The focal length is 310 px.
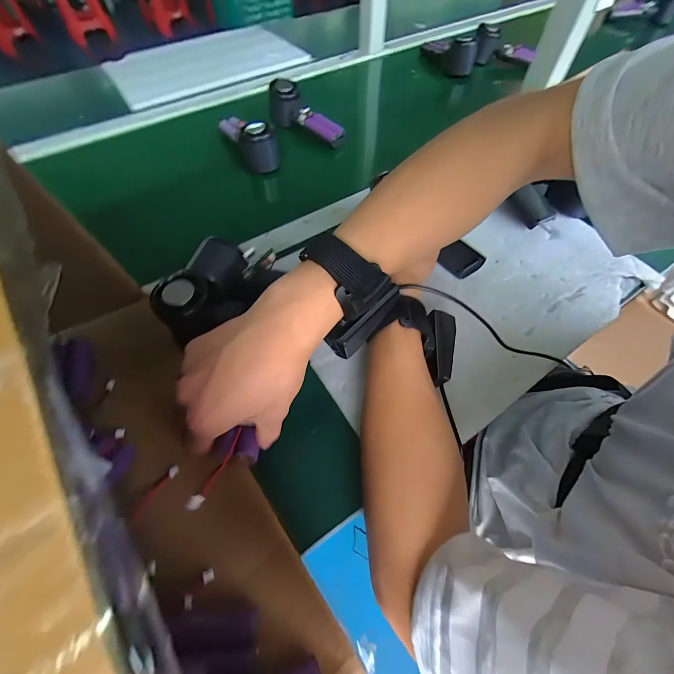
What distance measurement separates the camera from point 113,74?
0.69 metres

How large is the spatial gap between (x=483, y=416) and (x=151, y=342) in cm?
34.2

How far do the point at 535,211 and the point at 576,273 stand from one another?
3.73 inches

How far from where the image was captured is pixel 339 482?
0.889 ft

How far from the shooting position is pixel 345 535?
0.25m

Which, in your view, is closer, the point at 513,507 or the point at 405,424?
the point at 405,424

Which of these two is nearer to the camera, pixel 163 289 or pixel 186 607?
pixel 186 607

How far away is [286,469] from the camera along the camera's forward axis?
286 millimetres

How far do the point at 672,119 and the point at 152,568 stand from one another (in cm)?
43.2

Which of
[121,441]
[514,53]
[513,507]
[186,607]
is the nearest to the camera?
[186,607]

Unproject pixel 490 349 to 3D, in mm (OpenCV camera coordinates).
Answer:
(155, 12, 313)

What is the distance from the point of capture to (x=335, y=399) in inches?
11.79

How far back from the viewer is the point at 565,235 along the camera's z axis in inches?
15.81

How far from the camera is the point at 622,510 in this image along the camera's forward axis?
0.22 m

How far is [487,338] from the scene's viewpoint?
1.037ft

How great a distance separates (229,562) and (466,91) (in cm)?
91.7

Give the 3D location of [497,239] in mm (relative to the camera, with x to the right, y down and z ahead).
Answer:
(204, -124, 396)

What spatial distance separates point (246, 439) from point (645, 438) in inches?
12.02

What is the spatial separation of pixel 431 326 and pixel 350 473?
15.5 cm

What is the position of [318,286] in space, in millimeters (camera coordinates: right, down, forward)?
(-12, -31, 195)

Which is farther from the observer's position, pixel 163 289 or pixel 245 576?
pixel 163 289

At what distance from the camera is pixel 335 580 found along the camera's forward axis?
232 mm

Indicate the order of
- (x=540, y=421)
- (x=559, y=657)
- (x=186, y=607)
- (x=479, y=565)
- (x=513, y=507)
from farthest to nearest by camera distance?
(x=540, y=421) → (x=513, y=507) → (x=186, y=607) → (x=479, y=565) → (x=559, y=657)
